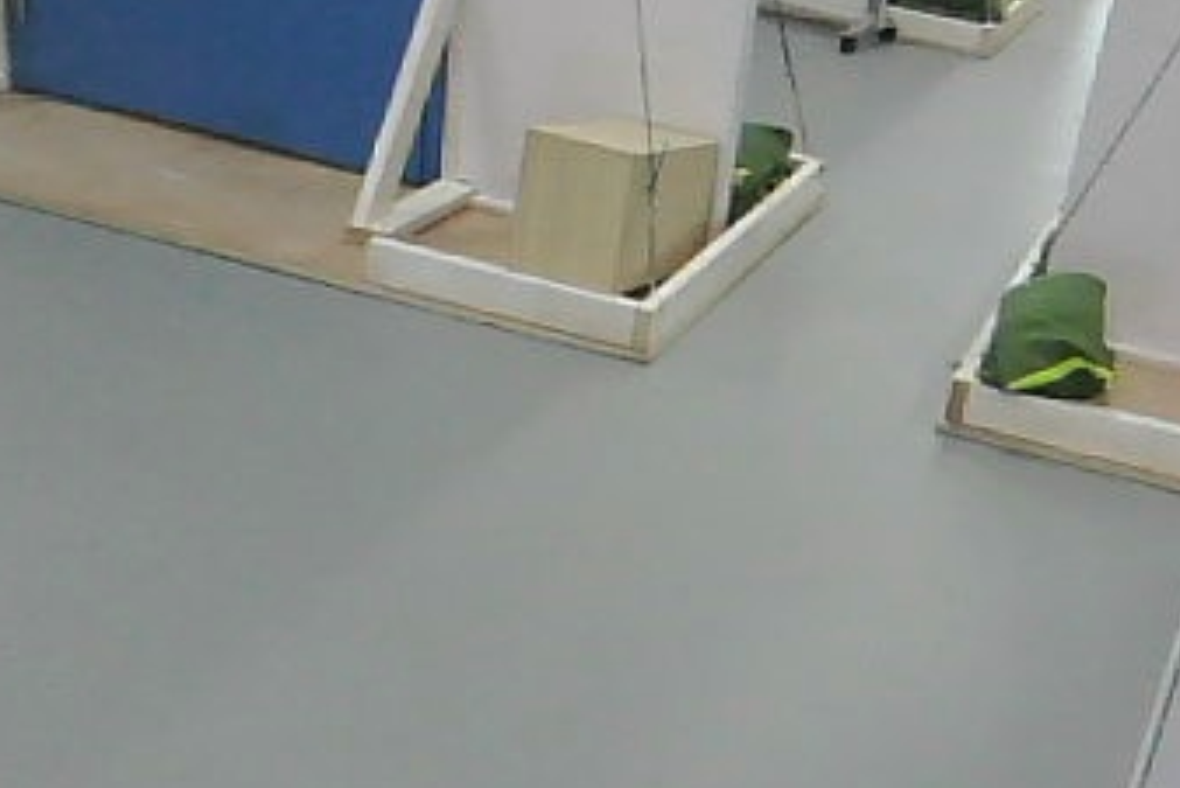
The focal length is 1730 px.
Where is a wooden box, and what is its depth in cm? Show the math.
Pixel: (593, 222)
Opposite edges: (597, 290), (631, 122)
Span in the image = sqrt((631 - 597)^2 + (290 - 122)^2) = 171 px
Actual span ≈ 30.1 cm
Distance from the camera = focal length * actual span / span in the image = 1730 * 30.1 / 171 = 304.5 cm
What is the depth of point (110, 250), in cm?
299.6
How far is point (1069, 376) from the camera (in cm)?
273.2
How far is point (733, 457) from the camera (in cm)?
260.7
